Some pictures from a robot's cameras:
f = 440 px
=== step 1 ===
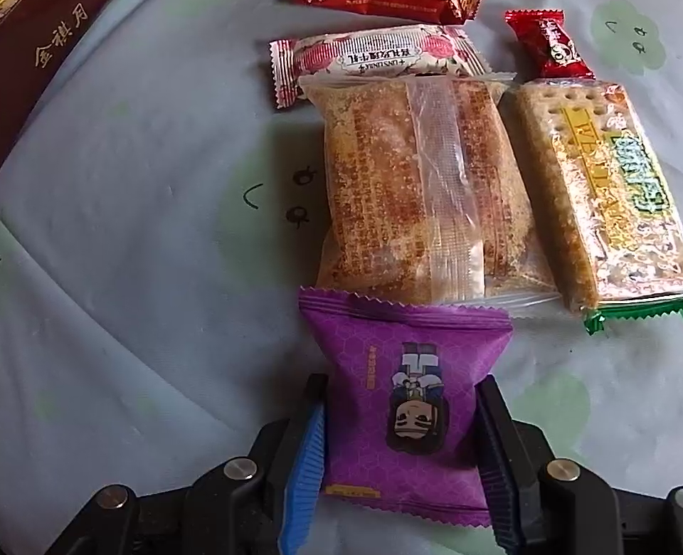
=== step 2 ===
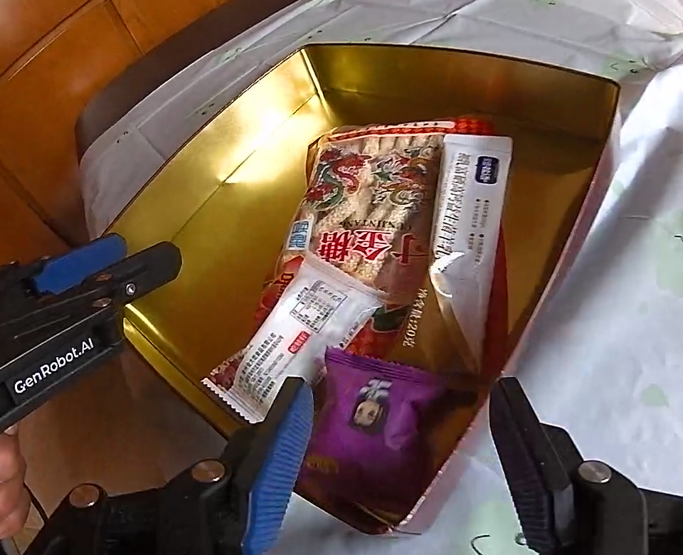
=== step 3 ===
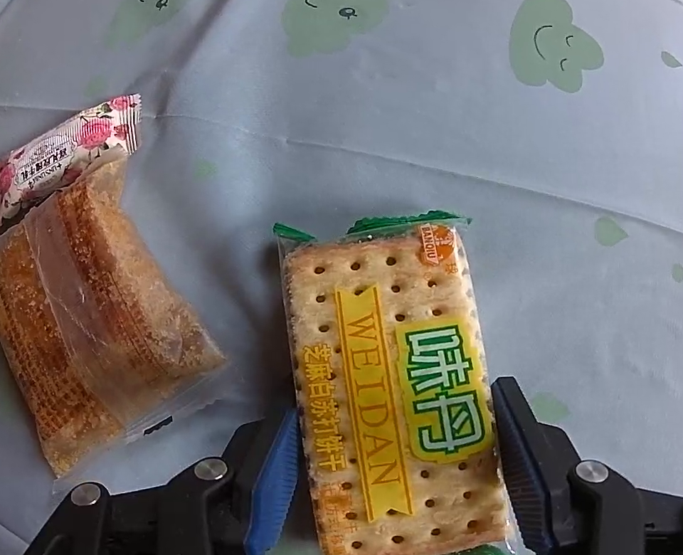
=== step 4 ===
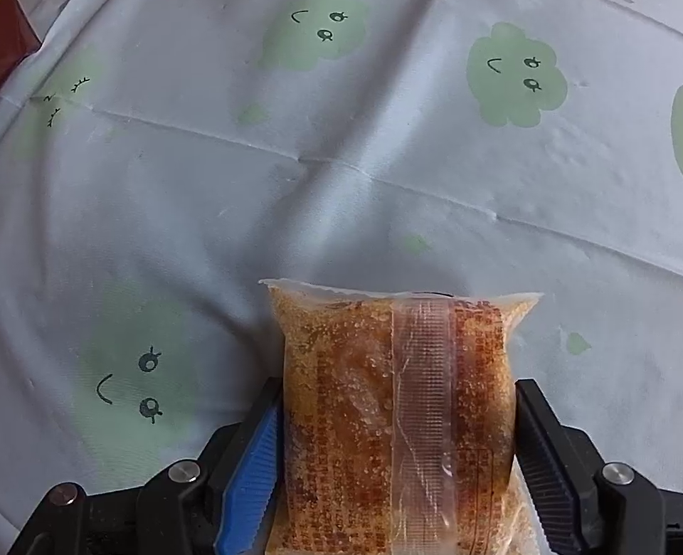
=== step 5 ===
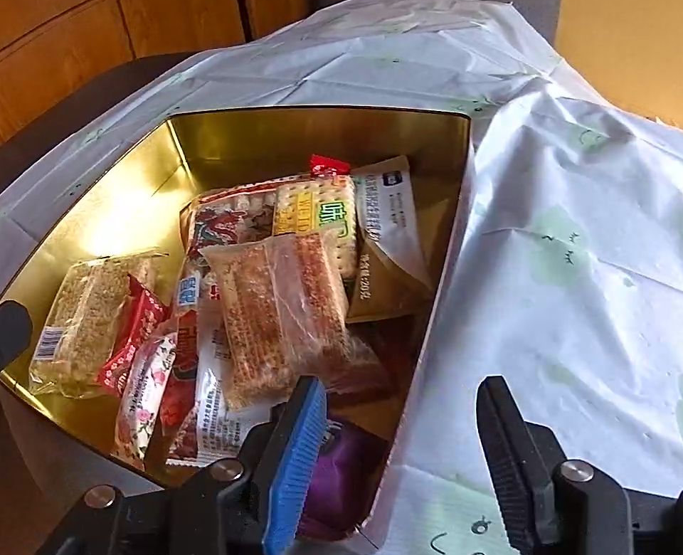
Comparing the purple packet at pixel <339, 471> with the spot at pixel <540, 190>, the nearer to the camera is the purple packet at pixel <339, 471>.
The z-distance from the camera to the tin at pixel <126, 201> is three hundred forty-two millimetres.
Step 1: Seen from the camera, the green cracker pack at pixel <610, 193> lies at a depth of one hundred nineteen millimetres.
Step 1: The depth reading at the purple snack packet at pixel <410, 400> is one hundred millimetres.
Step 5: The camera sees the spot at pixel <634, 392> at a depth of one hundred eighty-three millimetres.
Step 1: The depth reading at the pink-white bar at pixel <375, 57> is one hundred forty-eight millimetres.
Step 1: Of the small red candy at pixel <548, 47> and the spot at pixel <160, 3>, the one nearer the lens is the small red candy at pixel <548, 47>.
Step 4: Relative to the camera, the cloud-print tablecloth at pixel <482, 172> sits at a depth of one hundred forty-four millimetres.
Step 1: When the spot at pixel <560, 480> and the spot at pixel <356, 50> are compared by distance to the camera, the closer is the spot at pixel <560, 480>.
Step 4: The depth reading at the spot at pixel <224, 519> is seventy millimetres.
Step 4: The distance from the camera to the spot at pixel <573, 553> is fifty-nine millimetres.
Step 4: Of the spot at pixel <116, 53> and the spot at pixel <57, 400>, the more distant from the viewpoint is the spot at pixel <116, 53>.
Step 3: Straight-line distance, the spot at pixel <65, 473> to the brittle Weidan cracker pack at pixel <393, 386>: one hundred seven millimetres.
